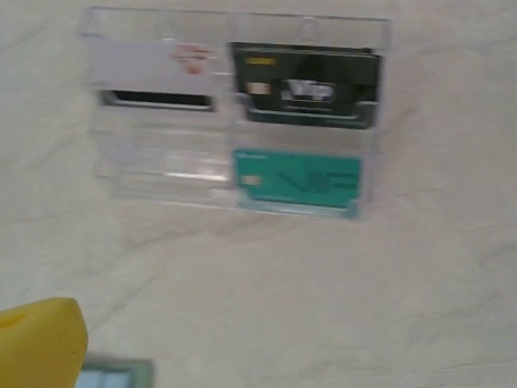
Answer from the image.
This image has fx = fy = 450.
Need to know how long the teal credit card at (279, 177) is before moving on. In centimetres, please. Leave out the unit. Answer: 8.4
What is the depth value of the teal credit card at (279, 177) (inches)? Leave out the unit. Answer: 12.0
